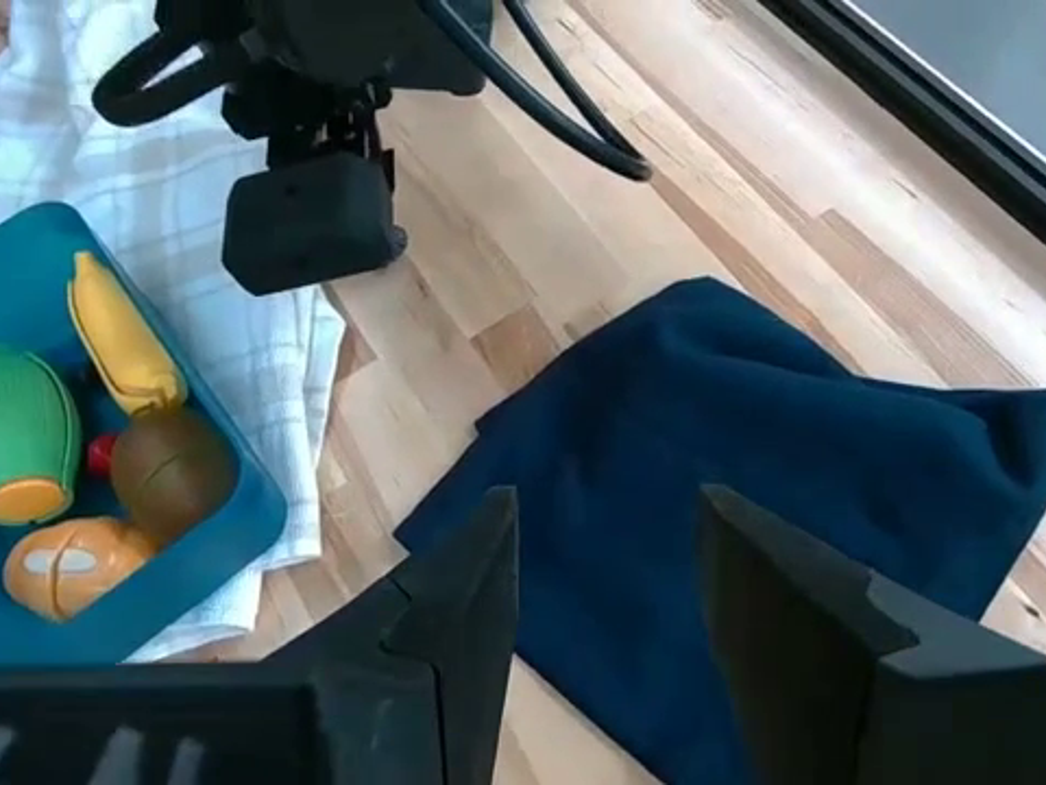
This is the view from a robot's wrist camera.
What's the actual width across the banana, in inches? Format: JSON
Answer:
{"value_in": 1.3}
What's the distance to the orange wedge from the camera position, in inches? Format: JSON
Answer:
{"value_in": 11.1}
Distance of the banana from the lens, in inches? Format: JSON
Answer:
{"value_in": 12.7}
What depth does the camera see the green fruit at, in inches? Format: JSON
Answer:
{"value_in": 11.9}
